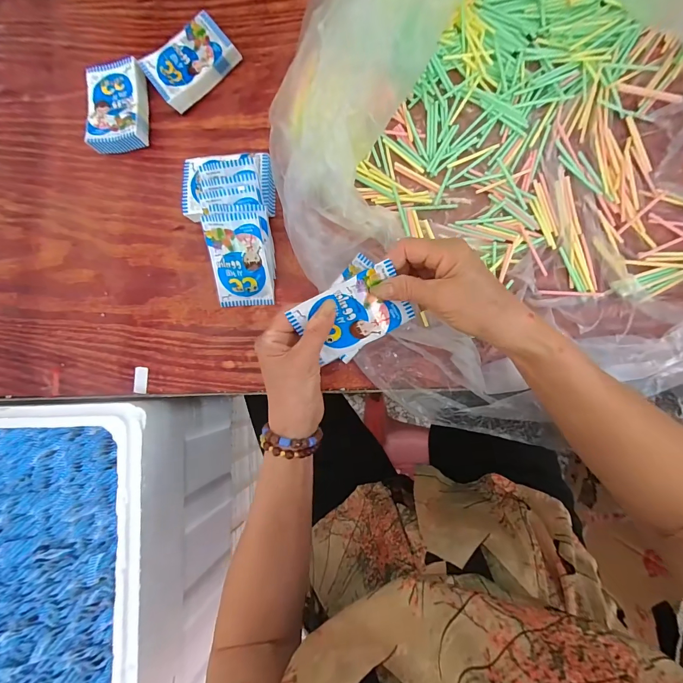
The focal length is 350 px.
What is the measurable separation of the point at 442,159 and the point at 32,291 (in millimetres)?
551

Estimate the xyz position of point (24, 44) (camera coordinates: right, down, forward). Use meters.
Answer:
(-0.453, -0.424, 0.503)

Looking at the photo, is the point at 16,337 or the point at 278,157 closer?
the point at 278,157

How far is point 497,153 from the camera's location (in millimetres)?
392

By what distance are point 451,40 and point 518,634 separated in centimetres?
54.8

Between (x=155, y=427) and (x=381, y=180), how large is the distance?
40.3 centimetres

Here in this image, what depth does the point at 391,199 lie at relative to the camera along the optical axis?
0.399 metres

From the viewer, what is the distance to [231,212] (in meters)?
0.384

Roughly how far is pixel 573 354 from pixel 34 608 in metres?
0.809

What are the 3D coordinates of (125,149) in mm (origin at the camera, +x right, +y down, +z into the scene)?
(-274, -243, 446)

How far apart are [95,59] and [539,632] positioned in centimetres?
77.5

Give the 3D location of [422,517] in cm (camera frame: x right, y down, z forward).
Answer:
(9.0, 19.5, 39.2)

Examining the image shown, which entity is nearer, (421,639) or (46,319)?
(421,639)

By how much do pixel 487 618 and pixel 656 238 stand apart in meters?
0.391

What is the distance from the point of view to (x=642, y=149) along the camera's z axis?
1.206 feet

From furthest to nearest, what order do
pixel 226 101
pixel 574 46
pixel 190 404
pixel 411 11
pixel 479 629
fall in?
pixel 190 404 → pixel 226 101 → pixel 574 46 → pixel 411 11 → pixel 479 629

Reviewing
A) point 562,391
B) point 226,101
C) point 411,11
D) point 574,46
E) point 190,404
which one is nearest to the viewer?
point 562,391

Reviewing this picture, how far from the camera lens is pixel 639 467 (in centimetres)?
26.6

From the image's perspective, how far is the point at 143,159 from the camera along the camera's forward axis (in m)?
0.461

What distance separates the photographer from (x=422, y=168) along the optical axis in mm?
399

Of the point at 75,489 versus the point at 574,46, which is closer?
the point at 574,46

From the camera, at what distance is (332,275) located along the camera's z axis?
0.404m

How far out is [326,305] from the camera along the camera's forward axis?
30.7 cm
